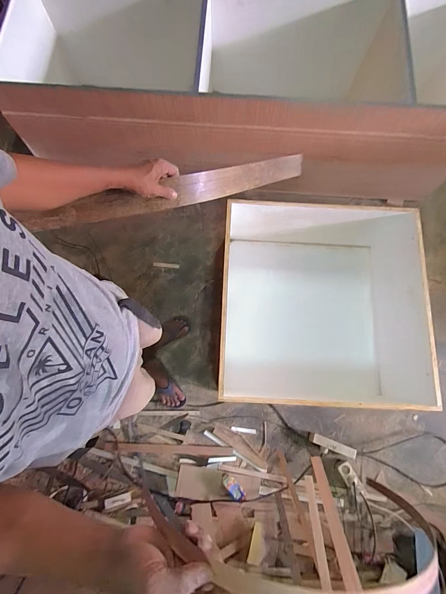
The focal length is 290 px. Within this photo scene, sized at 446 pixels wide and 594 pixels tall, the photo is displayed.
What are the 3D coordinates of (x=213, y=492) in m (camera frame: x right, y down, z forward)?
(-0.039, 0.849, 1.252)

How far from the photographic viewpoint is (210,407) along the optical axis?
4.502 feet

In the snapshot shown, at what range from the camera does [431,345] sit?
108.7 centimetres

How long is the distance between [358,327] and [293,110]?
937mm

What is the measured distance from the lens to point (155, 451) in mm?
1321

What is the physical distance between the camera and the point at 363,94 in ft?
5.756

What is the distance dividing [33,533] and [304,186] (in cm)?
165.0

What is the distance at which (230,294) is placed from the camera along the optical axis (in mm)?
1493

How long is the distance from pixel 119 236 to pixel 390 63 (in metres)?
1.743

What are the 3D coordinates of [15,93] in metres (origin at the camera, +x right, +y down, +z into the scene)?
(-0.836, -0.820, 1.159)

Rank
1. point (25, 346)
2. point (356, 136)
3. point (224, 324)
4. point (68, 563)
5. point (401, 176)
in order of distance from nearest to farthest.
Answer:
point (25, 346) < point (68, 563) < point (224, 324) < point (356, 136) < point (401, 176)

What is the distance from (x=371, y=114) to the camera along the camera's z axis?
3.655 ft

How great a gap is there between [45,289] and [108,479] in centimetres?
133.2

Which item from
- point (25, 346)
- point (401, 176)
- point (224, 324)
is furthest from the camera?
point (401, 176)

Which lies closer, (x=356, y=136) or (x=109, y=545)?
(x=109, y=545)

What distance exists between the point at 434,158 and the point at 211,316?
1.256 metres

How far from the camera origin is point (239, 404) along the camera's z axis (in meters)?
1.383

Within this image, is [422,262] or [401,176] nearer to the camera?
[422,262]

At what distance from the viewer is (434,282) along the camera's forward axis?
1.507 meters

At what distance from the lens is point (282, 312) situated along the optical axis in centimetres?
143.9

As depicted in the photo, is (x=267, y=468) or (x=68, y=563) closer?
(x=68, y=563)

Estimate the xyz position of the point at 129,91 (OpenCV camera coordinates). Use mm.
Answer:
(-363, -802, 1125)

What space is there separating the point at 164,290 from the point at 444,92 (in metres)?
1.971
